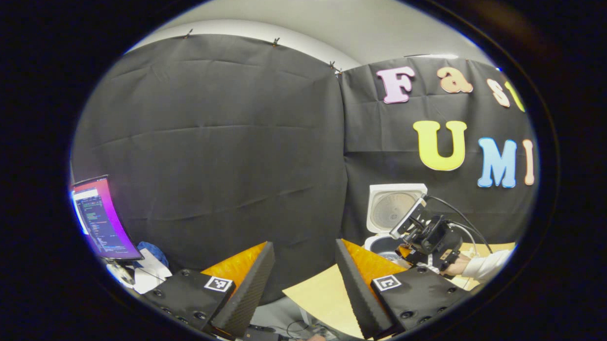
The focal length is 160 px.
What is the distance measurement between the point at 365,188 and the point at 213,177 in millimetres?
1002

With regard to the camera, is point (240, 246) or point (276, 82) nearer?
point (240, 246)

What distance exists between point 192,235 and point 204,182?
30.1 centimetres

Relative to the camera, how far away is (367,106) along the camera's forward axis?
1.051 meters

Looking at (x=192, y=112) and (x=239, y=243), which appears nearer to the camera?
(x=192, y=112)

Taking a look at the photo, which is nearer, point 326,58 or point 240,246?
point 240,246

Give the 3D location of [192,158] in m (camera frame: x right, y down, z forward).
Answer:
(-0.466, -0.057, 0.541)

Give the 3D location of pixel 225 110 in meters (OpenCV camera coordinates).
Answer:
(-0.364, -0.316, 0.616)

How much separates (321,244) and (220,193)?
85.9cm

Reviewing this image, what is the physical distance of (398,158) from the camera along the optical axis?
2.962ft

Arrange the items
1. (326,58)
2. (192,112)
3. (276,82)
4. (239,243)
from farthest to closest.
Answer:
(326,58) > (276,82) > (239,243) > (192,112)

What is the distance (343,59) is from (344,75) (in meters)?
1.504

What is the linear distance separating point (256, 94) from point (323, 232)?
3.675ft

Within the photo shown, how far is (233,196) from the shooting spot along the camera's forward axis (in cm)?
66.9

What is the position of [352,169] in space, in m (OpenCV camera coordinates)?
(0.379, -0.011, 1.174)

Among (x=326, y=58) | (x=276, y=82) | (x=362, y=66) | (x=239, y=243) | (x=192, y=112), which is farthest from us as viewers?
(x=326, y=58)

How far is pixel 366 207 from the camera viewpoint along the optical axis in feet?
3.600

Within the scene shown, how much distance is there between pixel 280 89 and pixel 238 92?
267 mm

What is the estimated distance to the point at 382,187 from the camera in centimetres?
58.3

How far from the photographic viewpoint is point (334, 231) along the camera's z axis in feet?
3.777

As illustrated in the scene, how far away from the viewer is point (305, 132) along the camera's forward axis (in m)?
0.951

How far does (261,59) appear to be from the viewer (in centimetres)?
69.3

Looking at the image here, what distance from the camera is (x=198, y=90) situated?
50.8cm
